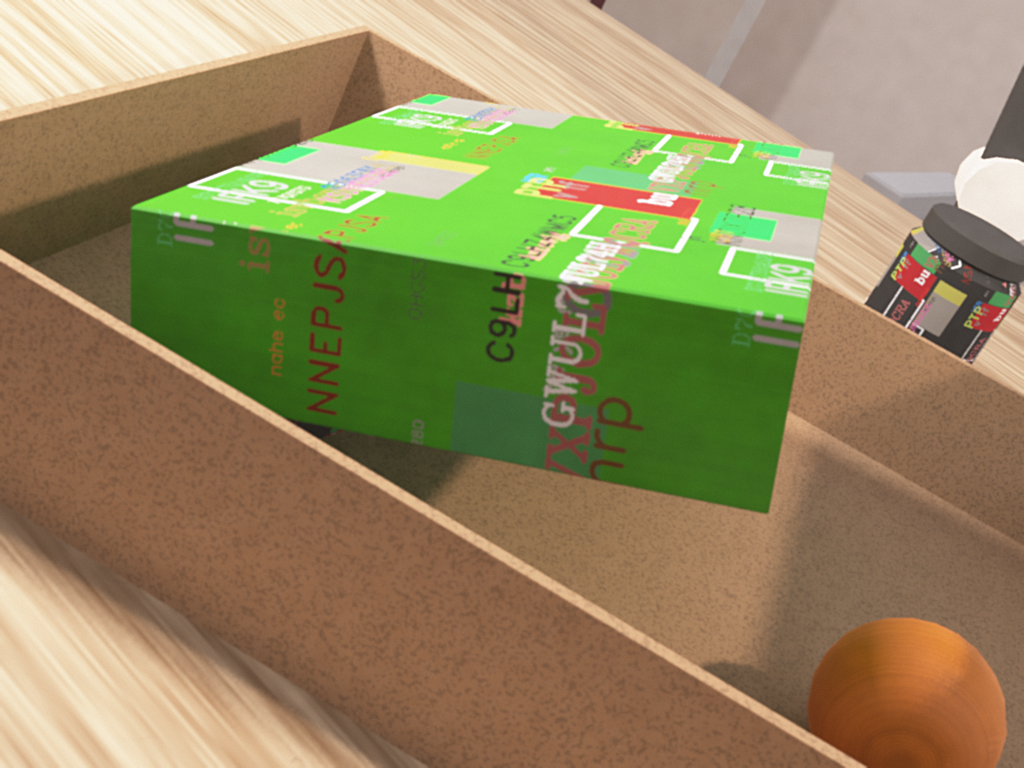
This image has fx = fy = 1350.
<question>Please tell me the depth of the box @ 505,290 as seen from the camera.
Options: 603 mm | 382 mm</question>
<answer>382 mm</answer>
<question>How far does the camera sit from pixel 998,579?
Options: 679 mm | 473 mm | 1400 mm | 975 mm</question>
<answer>679 mm</answer>
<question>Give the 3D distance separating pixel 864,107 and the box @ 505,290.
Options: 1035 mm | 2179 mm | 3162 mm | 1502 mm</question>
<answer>3162 mm</answer>
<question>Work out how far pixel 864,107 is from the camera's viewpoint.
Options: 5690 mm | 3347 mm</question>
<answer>3347 mm</answer>
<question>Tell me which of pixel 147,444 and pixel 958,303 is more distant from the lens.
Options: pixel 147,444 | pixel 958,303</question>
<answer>pixel 958,303</answer>
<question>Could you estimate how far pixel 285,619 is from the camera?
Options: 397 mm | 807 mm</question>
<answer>397 mm</answer>
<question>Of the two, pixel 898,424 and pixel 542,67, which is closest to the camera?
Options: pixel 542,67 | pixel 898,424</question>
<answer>pixel 898,424</answer>
